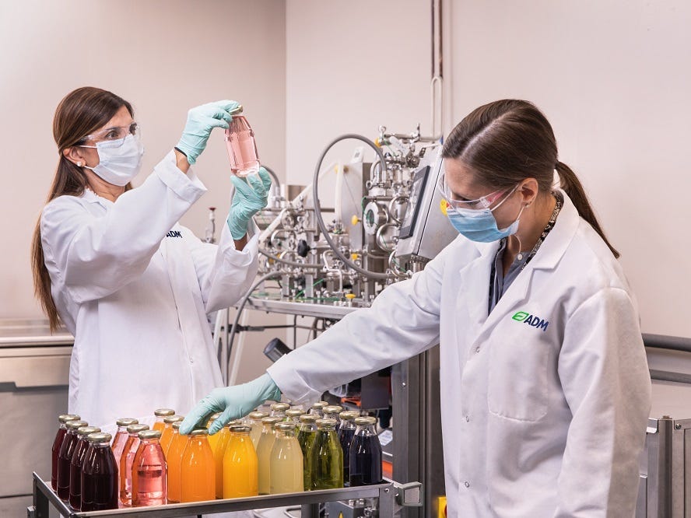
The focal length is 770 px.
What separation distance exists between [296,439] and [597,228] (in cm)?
67

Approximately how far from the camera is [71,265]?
70.8 inches

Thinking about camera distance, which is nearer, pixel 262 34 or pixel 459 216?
pixel 459 216

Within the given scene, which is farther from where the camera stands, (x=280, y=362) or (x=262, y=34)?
(x=262, y=34)

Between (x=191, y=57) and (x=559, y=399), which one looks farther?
(x=191, y=57)

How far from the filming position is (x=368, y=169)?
2863 mm

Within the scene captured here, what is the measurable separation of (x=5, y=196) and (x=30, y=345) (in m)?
1.38

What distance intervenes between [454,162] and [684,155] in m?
1.25

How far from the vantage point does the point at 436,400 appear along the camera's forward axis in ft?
6.69

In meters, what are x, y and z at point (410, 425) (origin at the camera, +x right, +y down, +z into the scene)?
(0.17, 0.43, 2.01)

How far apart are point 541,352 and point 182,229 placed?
1.23 m

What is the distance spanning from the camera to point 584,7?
2593 millimetres

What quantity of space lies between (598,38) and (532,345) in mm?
1678

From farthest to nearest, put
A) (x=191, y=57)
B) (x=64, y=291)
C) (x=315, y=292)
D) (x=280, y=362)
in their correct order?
(x=191, y=57) > (x=315, y=292) > (x=64, y=291) > (x=280, y=362)

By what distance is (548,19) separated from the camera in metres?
2.74

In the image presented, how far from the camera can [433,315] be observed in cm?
152

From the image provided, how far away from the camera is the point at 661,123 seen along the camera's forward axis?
7.60 feet

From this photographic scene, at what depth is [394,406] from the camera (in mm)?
2055

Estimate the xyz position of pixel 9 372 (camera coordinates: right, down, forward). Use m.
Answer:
(-1.14, 0.39, 2.62)

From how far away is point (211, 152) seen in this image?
430cm

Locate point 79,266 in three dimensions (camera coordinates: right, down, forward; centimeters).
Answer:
(-62, 2, 179)

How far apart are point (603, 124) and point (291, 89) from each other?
2397mm

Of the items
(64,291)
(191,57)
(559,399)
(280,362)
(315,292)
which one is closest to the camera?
(559,399)
